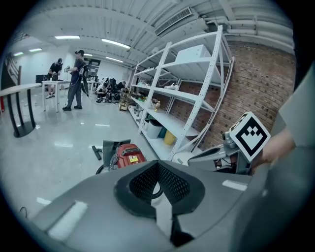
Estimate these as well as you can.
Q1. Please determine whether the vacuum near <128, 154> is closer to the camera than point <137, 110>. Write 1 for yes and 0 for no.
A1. 1

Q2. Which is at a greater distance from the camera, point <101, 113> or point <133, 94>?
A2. Point <133, 94>.

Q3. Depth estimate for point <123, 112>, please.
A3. 2.47 metres.

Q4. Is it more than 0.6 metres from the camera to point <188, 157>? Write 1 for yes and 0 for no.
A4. 1

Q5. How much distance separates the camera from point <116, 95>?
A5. 3.29 metres.

